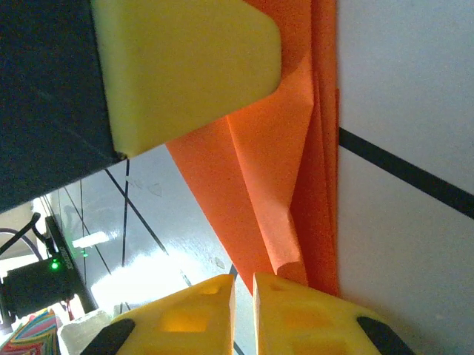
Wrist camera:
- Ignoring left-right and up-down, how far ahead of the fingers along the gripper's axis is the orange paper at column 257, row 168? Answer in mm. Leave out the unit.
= 12
